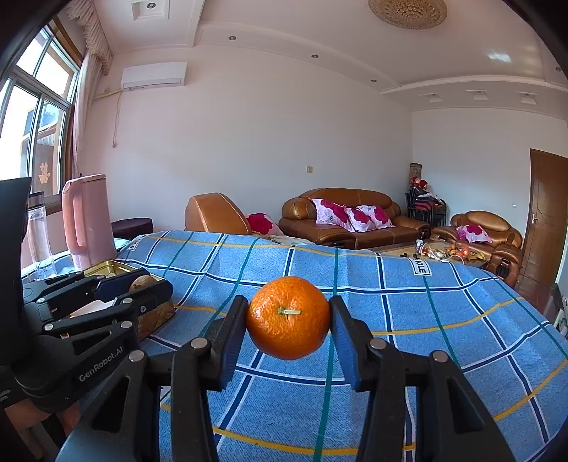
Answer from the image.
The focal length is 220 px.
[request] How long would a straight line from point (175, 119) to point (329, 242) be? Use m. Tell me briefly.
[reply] Somewhere around 2.22 meters.
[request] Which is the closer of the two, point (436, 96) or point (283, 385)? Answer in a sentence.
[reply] It's point (283, 385).
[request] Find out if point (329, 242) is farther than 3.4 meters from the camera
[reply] no
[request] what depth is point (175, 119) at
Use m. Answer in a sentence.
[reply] I'd estimate 1.97 meters.
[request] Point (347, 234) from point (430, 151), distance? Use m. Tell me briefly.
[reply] roughly 3.00 meters
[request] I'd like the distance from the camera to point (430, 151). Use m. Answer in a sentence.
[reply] The depth is 3.32 meters.
